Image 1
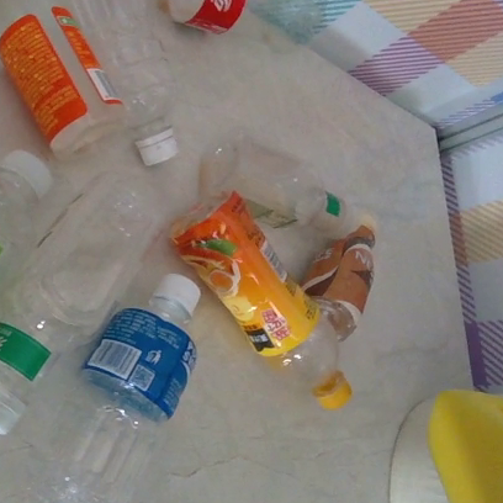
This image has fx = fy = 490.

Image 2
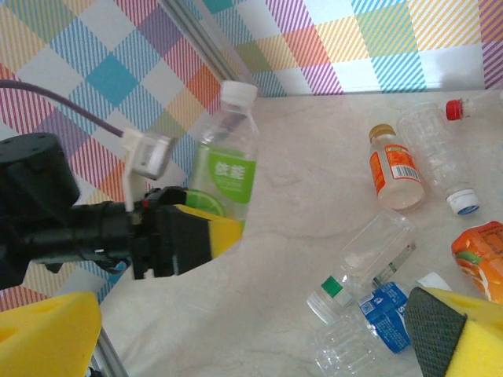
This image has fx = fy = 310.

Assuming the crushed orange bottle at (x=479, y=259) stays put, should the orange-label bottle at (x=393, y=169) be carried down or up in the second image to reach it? down
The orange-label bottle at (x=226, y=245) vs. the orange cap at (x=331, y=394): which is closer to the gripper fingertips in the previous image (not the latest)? the orange-label bottle
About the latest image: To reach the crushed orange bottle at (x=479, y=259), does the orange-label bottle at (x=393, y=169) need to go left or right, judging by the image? right
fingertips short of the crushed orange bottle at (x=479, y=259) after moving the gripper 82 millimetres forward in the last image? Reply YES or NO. YES
